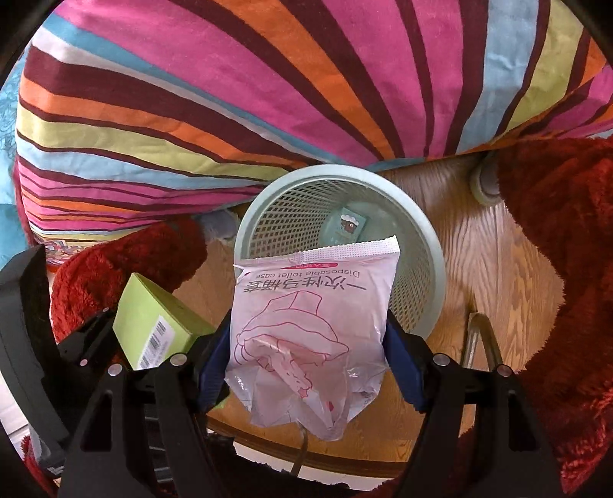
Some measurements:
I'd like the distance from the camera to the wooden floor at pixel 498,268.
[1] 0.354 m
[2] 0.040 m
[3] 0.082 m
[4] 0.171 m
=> [1] 0.354 m
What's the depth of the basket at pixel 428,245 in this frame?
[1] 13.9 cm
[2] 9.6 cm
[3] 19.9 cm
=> [3] 19.9 cm
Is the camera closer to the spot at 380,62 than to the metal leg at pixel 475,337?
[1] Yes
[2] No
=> [1] Yes
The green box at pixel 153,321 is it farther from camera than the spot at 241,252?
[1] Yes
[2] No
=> [2] No
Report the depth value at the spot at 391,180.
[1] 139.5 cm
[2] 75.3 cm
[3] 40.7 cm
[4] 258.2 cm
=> [3] 40.7 cm
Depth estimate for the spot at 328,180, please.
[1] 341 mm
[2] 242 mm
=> [2] 242 mm
